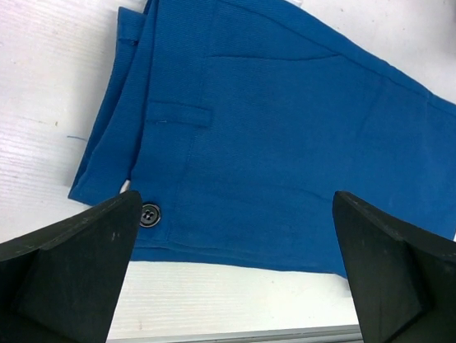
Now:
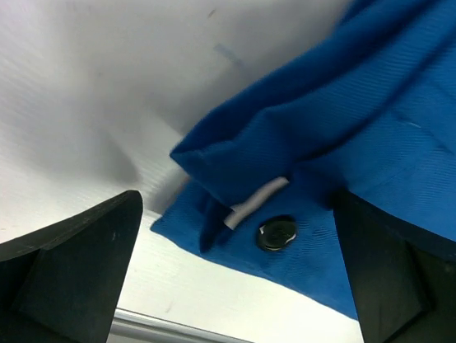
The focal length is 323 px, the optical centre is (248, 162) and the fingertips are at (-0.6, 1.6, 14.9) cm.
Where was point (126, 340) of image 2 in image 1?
out of view
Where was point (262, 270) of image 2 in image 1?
[151, 239]
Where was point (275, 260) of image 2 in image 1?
[156, 231]
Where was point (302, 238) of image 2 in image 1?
[167, 212]
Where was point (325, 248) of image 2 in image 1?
[191, 214]
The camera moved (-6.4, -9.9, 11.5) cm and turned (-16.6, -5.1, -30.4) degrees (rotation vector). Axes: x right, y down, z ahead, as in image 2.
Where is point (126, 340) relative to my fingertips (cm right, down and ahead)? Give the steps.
Match in image 1: out of view, so can't triangulate
Estimated depth: about 23.8 cm
Right of the camera = (x - centre x) * depth / focal length = (126 - 248) * 23.8 / 323 = -9.0 cm
Down from the camera = (y - centre y) * depth / focal length = (340 - 162) * 23.8 / 323 = 13.1 cm
From the fingertips = (right, down, depth) - fingertips = (-9.0, 13.1, 23.8) - (-0.6, 1.6, 14.9) = (-8.4, 11.5, 8.9) cm
Would closing now pinch that exact spot? no
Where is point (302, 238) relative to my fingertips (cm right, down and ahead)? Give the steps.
Match in image 1: (167, 212)
Lens distortion: small
Without the rotation = (167, 212) rotated by (16.6, 5.1, 30.4) degrees = (205, 82)
Disparity in y = 82 - 238 = -156 px
Pixels from centre = 82 - 162 = -80 px
Depth = (focal length * move down - pixels from centre * move ahead) / disparity = (323 * (-9.9) - (-80) * 11.5) / (-156) = (-3197.7 - (-920)) / (-156) = -2277.7 / (-156) = 14.6 cm
Right of the camera = (x - centre x) * depth / focal length = (302 - 248) * 14.6 / 323 = 2.4 cm
Down from the camera = (y - centre y) * depth / focal length = (238 - 162) * 14.6 / 323 = 3.4 cm
From the fingertips = (right, down, depth) - fingertips = (2.4, 3.4, 14.6) - (-0.6, 1.6, 14.9) = (3.0, 1.8, -0.3) cm
Would closing now pinch that exact spot? maybe
